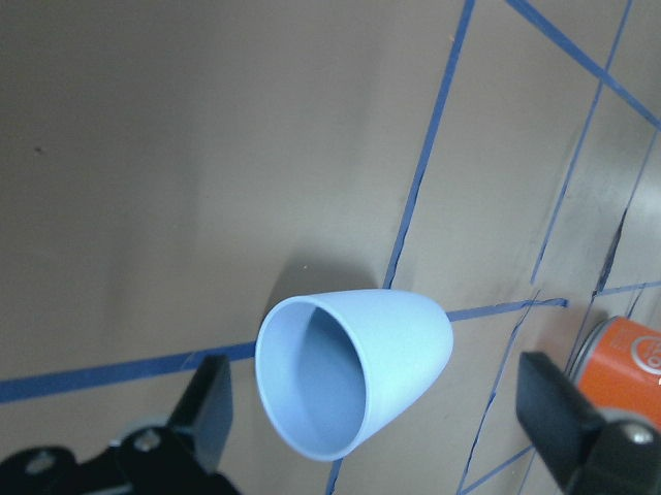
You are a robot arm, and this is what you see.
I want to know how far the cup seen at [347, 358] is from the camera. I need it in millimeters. 302
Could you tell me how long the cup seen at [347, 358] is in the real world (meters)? 0.116
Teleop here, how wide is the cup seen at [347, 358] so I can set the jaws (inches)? 3.0
